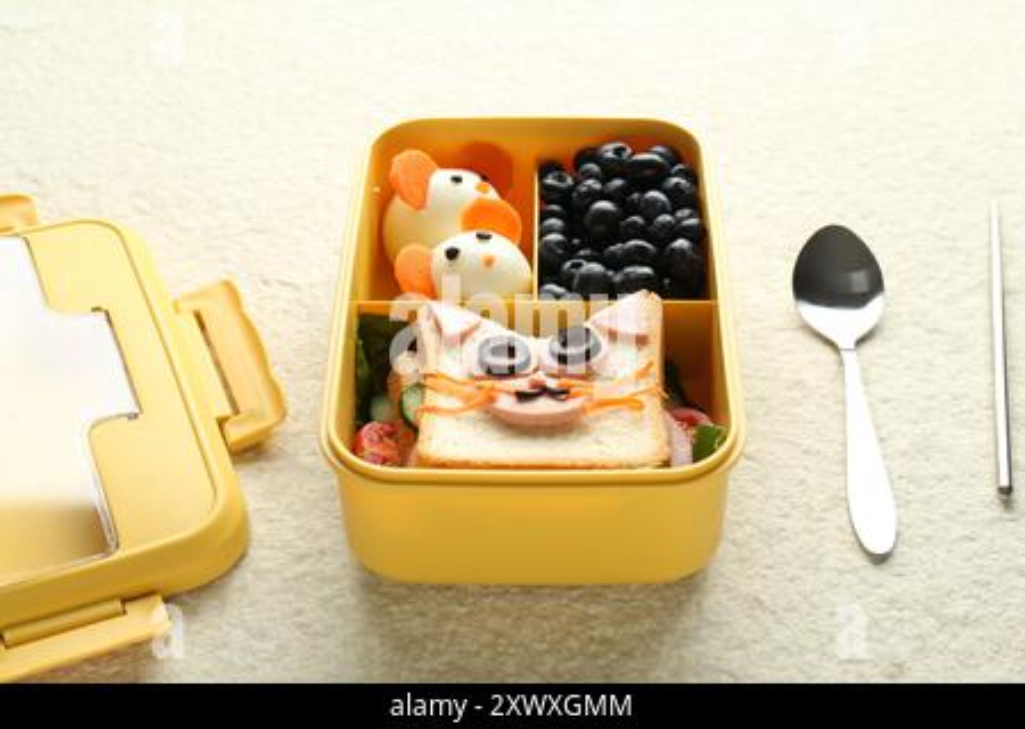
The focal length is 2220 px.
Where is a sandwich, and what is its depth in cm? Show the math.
Pixel: (540, 390)
Edge pixels: (395, 390), (661, 388)
Span in pixels = sqrt((661 - 395)^2 + (390 - 388)^2) = 266 px
Actual span ≈ 10.2 cm
Distance = focal length * actual span / span in pixels = 2220 * 10.2 / 266 = 85.1 cm
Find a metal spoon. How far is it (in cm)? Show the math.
Pixel: (843, 324)
Edge pixels: (827, 226), (880, 559)
Span in pixels = sqrt((880 - 827)^2 + (559 - 226)^2) = 337 px
Actual span ≈ 14.6 cm
Distance = focal length * actual span / span in pixels = 2220 * 14.6 / 337 = 96.2 cm
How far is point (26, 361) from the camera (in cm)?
90.9
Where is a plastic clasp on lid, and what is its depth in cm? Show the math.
Pixel: (238, 365)
Edge pixels: (210, 285), (263, 440)
Span in pixels = sqrt((263 - 210)^2 + (440 - 285)^2) = 164 px
Actual span ≈ 6.9 cm
Distance = focal length * actual span / span in pixels = 2220 * 6.9 / 164 = 93.4 cm
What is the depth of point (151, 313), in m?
0.928
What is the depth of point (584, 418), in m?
0.846
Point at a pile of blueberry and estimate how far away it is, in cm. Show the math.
Pixel: (620, 224)
Edge pixels: (538, 224), (702, 226)
Span in pixels = sqrt((702 - 538)^2 + (226 - 224)^2) = 164 px
Actual span ≈ 6.9 cm
Distance = focal length * actual span / span in pixels = 2220 * 6.9 / 164 = 93.4 cm
